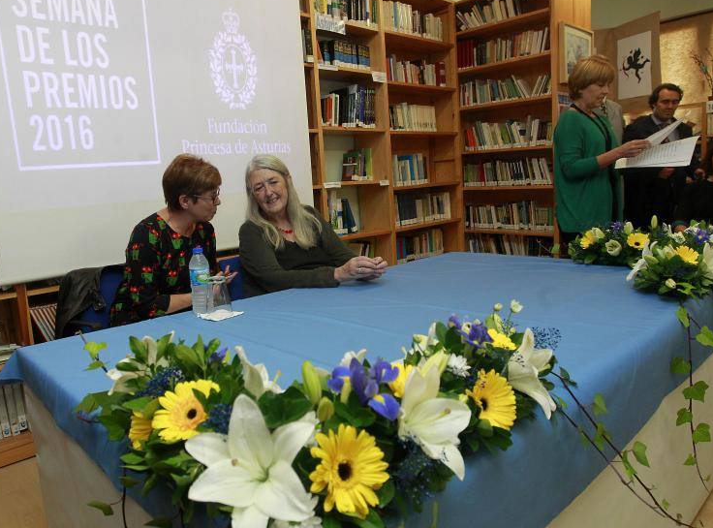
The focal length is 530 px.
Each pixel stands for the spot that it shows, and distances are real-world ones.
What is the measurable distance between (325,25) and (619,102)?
139 inches

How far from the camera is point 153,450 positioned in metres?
0.69

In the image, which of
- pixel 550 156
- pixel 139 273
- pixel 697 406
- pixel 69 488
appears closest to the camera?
pixel 69 488

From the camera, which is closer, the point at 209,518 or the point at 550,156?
the point at 209,518

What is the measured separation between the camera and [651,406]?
1.21 meters

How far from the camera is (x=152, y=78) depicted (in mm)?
2832

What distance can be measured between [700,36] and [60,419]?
663 cm

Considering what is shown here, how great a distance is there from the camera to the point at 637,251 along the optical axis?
6.13ft

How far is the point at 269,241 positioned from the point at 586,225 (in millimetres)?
1560

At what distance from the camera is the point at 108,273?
7.17ft

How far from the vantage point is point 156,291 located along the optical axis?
2.12 metres

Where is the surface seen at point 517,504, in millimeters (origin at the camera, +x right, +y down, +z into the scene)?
(243, 361, 803)

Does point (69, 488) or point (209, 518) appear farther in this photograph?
point (69, 488)

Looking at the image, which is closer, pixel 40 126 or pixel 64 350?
pixel 64 350

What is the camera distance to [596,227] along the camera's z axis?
6.86 feet

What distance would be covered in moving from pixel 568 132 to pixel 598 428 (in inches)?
80.7

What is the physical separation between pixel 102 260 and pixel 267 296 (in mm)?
1331

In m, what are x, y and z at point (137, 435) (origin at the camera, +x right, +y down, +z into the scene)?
(-0.30, 0.24, 0.73)

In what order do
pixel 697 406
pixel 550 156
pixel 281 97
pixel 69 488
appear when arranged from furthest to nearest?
pixel 550 156, pixel 281 97, pixel 697 406, pixel 69 488

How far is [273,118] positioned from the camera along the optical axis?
134 inches

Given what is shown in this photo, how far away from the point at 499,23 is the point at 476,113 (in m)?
0.86

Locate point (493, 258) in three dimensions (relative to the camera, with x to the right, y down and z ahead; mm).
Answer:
(602, -26, 2328)

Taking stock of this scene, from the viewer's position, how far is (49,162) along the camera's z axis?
98.2 inches
